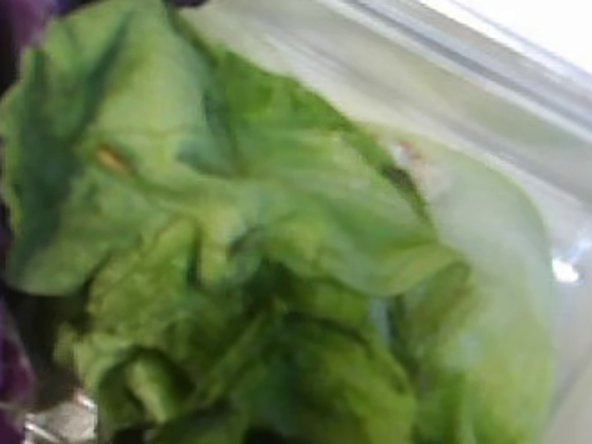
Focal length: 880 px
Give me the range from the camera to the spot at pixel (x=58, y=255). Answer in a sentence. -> From the viewpoint of this photo, the spot at pixel (x=58, y=255) is 10.9 cm away.
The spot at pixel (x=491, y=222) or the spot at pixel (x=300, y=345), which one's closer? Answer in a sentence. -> The nearer to the camera, of the spot at pixel (x=300, y=345) and the spot at pixel (x=491, y=222), is the spot at pixel (x=300, y=345).
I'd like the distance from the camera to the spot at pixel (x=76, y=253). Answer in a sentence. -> The camera is separated from the spot at pixel (x=76, y=253) by 10.9 cm.
